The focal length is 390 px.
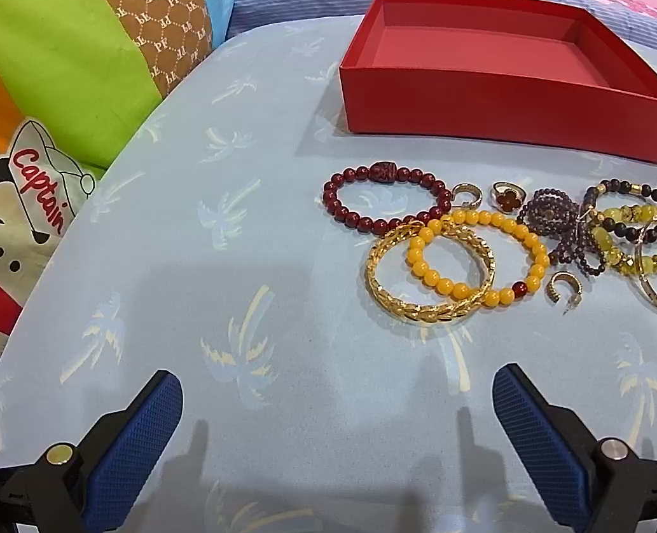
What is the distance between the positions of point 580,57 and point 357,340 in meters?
0.391

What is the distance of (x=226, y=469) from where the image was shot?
13.7cm

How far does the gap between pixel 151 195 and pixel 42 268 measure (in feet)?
0.382

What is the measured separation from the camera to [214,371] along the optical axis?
0.165m

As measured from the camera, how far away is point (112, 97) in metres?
0.298

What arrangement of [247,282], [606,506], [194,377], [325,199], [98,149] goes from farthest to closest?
1. [98,149]
2. [325,199]
3. [247,282]
4. [194,377]
5. [606,506]

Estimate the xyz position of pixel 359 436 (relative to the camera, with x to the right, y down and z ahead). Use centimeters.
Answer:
(1.2, 6.5, 14.0)

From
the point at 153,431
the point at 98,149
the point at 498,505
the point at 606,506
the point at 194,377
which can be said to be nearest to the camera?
the point at 606,506

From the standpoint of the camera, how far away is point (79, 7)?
243 mm

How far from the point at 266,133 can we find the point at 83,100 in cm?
17.7

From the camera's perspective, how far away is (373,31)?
317 mm

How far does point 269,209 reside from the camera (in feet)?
0.728

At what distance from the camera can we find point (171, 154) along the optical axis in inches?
10.85

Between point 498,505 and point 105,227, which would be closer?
point 498,505

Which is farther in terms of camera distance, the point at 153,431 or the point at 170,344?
the point at 170,344

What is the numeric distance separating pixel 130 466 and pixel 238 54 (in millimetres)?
431

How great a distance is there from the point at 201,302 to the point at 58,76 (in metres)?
0.251

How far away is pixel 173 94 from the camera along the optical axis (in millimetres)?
349

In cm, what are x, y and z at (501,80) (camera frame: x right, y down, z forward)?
(10.2, -10.9, 19.6)

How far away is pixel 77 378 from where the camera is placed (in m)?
0.168

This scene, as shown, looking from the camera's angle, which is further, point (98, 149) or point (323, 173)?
point (98, 149)

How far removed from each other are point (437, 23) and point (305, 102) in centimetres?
21.6

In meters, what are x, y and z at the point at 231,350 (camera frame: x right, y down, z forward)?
(-0.044, 0.038, 0.170)
